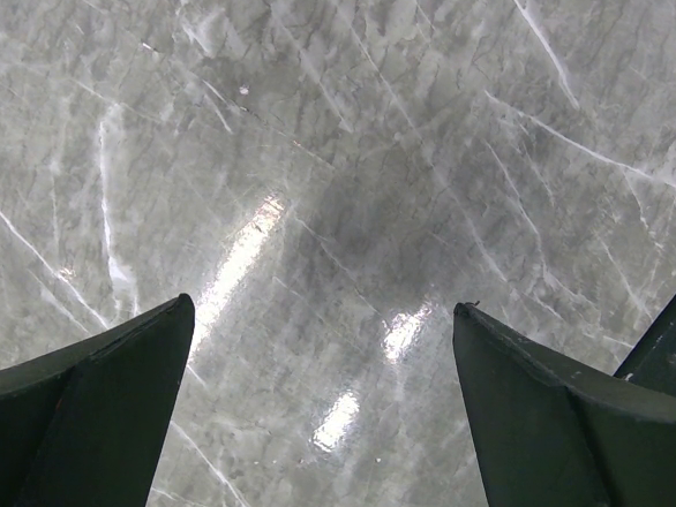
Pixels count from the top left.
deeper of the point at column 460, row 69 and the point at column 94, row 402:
The point at column 460, row 69.
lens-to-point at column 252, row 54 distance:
237 millimetres.
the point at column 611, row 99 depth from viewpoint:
233 millimetres.
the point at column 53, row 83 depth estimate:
241 millimetres.
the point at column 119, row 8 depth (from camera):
236 millimetres.
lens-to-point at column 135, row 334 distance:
108 millimetres.
